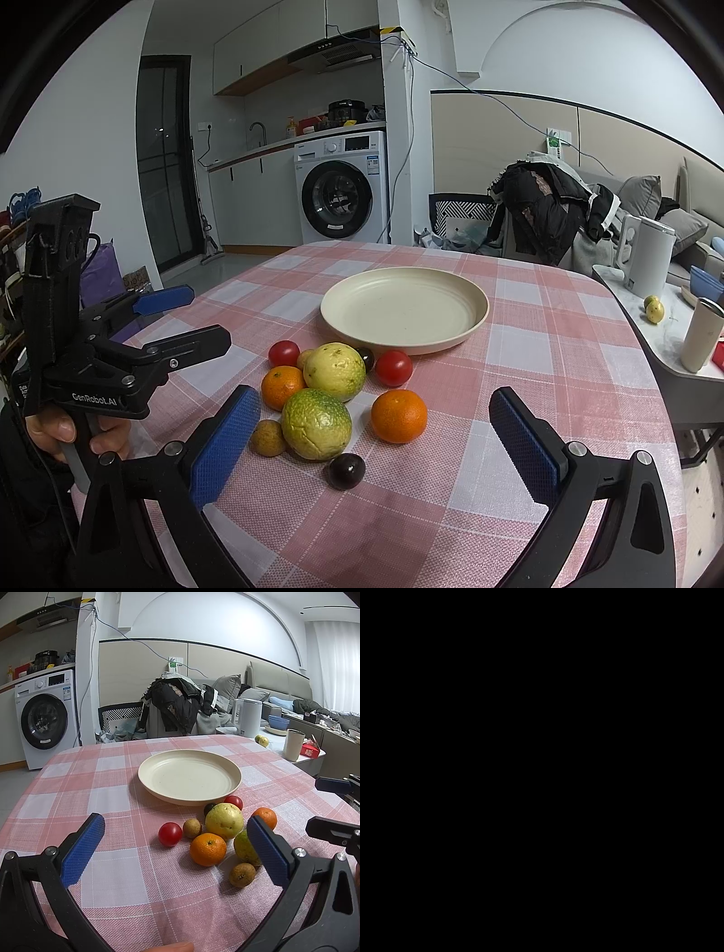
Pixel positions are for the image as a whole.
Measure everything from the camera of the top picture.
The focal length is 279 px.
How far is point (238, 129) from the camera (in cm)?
208.6
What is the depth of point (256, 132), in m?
2.128
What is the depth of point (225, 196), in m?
2.073
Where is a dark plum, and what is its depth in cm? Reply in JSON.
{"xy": [346, 471], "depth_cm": 14.7}
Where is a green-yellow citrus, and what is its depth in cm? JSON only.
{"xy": [316, 423], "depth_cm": 15.4}
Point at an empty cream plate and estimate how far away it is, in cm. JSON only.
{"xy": [405, 310], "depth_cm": 34.1}
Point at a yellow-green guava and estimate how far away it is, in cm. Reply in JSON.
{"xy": [333, 371], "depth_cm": 19.9}
